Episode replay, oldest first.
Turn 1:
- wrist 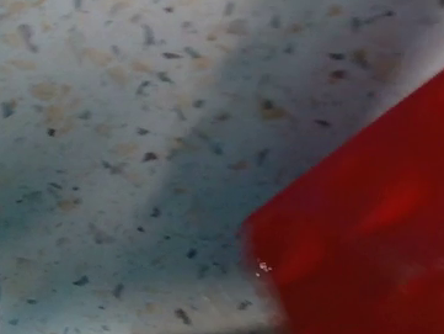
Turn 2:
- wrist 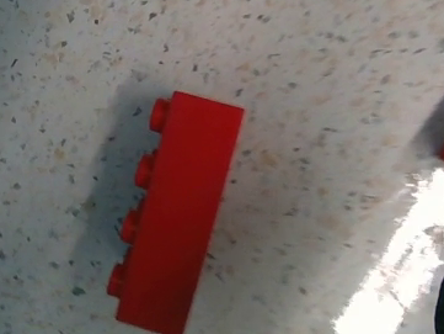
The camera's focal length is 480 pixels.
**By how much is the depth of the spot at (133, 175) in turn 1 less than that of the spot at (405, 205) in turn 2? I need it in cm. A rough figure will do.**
7cm

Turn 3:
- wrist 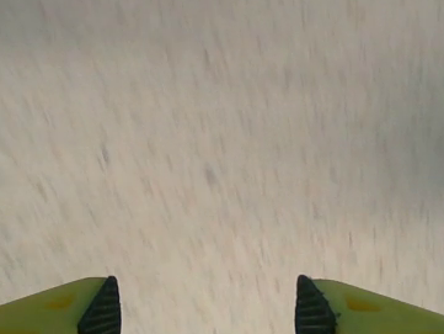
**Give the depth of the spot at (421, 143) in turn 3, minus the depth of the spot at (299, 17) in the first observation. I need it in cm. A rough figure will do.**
26cm

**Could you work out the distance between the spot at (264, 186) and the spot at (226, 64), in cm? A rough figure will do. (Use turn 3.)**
8cm

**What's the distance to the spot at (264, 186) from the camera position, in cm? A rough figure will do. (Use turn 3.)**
30cm

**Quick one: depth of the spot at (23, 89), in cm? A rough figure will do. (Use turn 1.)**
8cm

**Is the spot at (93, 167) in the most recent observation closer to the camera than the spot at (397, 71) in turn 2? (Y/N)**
N

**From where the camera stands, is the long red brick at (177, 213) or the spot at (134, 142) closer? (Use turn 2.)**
The long red brick at (177, 213)

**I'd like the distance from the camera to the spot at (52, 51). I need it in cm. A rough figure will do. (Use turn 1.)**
8cm

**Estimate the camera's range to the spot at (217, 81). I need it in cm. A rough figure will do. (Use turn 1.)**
8cm

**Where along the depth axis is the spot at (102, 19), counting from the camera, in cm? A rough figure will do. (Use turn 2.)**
15cm

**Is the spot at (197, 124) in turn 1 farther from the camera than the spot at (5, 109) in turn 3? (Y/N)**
N

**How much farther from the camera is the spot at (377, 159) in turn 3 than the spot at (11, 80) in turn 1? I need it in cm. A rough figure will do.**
24cm

